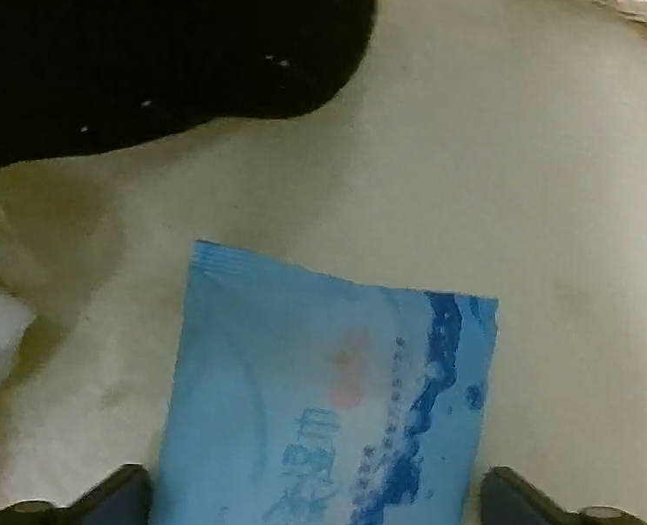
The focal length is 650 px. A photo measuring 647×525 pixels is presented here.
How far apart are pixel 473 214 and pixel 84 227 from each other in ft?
0.36

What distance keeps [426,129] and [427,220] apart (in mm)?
28

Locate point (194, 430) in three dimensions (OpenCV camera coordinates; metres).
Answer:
(-0.031, 0.040, 0.153)

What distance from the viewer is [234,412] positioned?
15.3 cm

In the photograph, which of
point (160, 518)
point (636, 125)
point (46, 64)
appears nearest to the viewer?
point (46, 64)

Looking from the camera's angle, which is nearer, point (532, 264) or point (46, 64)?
point (46, 64)

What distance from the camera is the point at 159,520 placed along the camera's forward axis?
0.15 m

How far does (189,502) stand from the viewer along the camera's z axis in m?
0.15

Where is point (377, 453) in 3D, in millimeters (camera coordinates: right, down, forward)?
(13, 46, 152)

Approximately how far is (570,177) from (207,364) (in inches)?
4.57

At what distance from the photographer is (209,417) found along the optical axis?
153 millimetres

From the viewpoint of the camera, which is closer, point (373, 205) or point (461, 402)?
point (461, 402)

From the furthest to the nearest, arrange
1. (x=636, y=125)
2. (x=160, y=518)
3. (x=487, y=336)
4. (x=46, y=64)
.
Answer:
1. (x=636, y=125)
2. (x=487, y=336)
3. (x=160, y=518)
4. (x=46, y=64)

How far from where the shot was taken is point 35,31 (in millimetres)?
112

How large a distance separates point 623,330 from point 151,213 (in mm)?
137

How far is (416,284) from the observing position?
6.87 inches

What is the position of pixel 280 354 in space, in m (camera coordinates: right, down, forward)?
(-0.010, 0.022, 0.158)

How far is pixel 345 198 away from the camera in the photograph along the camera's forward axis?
181 millimetres

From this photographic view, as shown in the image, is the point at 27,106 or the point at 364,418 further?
the point at 364,418

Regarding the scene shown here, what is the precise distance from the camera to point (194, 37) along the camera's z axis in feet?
0.42

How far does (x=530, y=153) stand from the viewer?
18.6 centimetres

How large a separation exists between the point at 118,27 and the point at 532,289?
12.4 cm

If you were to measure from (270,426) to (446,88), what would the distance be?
112mm
